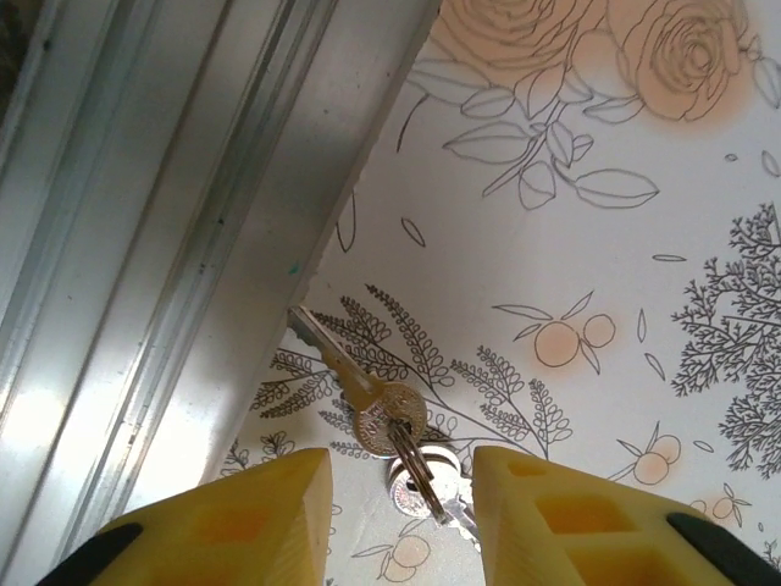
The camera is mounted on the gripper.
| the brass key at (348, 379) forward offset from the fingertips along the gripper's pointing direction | 0.011 m |
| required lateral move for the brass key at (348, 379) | left |
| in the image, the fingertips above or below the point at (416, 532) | above |
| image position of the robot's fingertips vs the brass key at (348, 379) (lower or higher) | lower |
